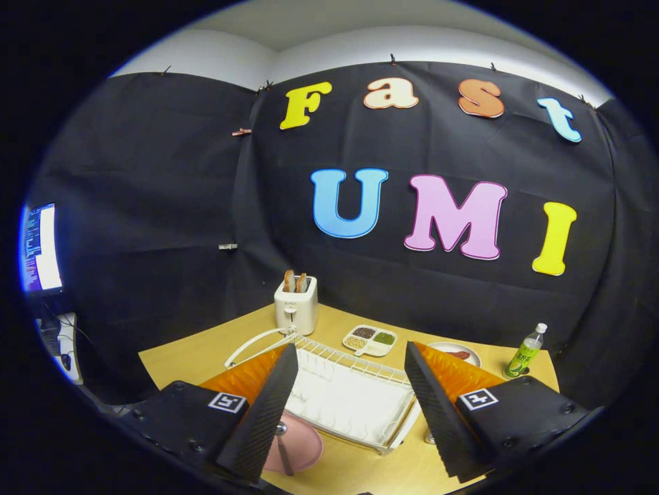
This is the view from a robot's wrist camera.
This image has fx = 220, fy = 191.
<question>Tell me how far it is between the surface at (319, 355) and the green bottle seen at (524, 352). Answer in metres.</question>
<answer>0.573</answer>
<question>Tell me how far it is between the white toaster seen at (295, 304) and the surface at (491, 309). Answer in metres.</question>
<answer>0.684</answer>
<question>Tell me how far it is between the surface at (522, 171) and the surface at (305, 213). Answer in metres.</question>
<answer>0.895</answer>
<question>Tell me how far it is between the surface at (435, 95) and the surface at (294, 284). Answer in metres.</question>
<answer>0.994</answer>
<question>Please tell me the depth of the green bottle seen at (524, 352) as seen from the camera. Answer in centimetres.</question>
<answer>34.7</answer>
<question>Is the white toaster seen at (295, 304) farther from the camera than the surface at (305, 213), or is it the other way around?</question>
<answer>surface at (305, 213)</answer>
